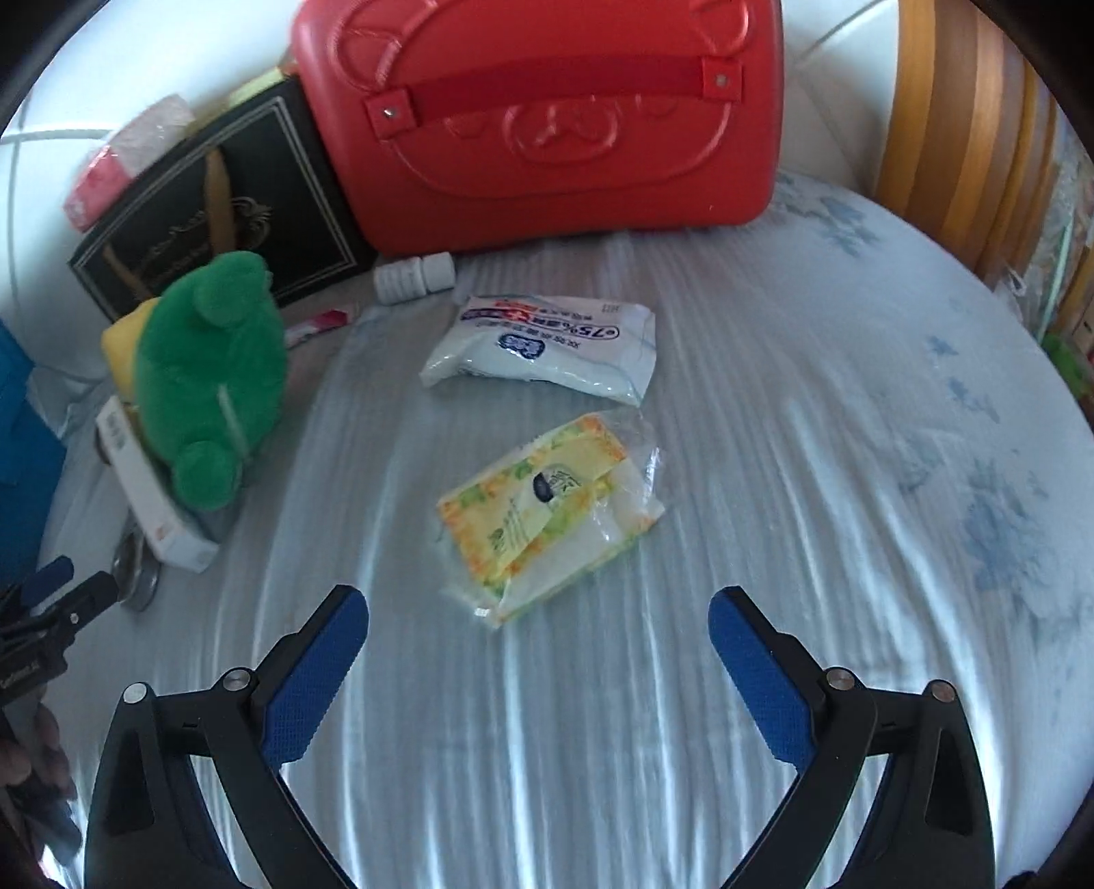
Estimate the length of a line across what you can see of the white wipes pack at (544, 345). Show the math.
Actual span ≈ 10.2 cm
Edges: (444, 336), (656, 356)
Span in pixels = sqrt((656 - 444)^2 + (356 - 336)^2) = 213 px
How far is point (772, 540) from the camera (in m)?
0.14
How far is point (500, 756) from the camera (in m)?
0.12
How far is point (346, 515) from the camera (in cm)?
17.4
